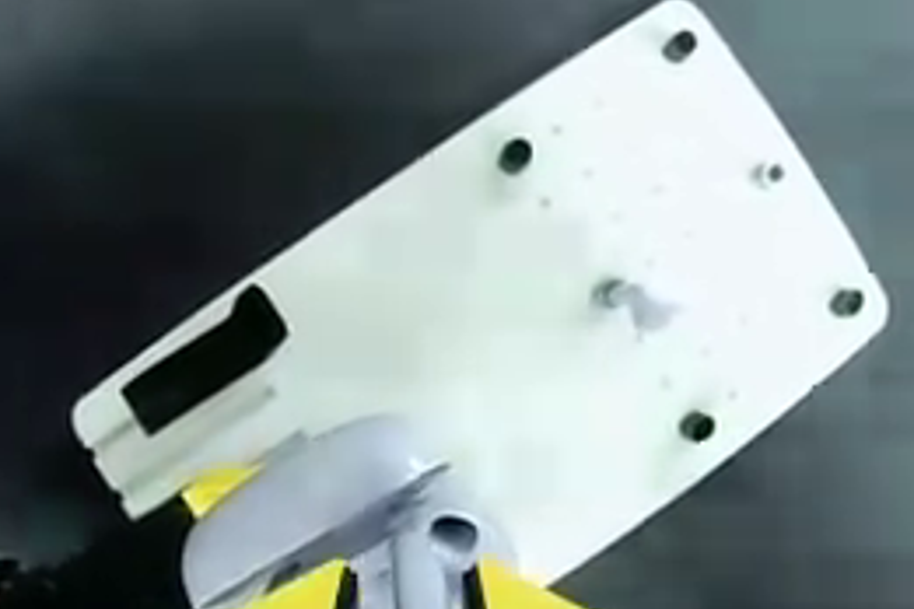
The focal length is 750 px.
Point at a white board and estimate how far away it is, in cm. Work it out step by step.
Position in the image: (442, 309)
Endpoints: (369, 193), (607, 543)
Apparent size = √((607 - 369)² + (543 - 193)²) = 423 px
Real size ≈ 15.8 cm
Depth = focal length × real size / apparent size = 750 × 15.8 / 423 = 28.0 cm
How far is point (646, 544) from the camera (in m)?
0.271
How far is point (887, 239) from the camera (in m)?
0.273
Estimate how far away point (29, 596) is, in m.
0.130
